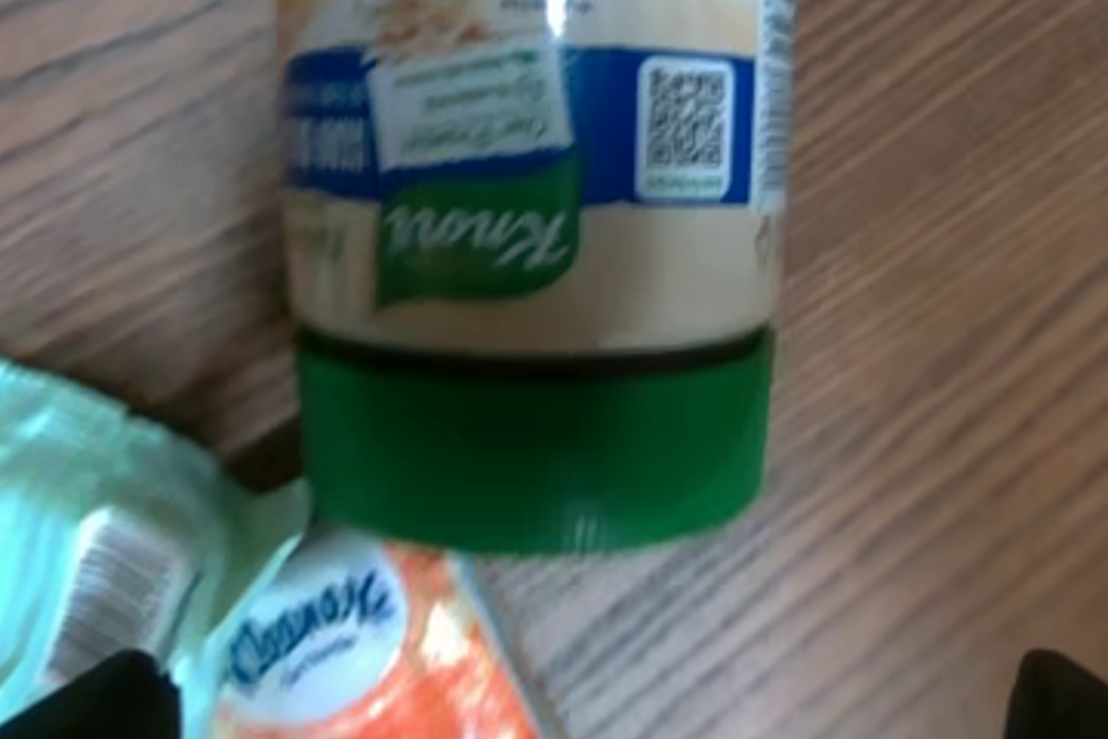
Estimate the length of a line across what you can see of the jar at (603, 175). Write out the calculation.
Actual size ≈ 5.9 cm
Edge pixels: (290, 175), (786, 175)
Size in pixels = 786 - 290 = 496 px
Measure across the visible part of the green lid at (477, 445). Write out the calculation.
Actual size ≈ 5.8 cm
Edge pixels: (306, 447), (762, 444)
Size in pixels = sqrt((762 - 306)^2 + (447 - 444)^2) = 456 px
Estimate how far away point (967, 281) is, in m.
0.198
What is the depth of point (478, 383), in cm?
11.1
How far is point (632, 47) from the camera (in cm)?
10.5
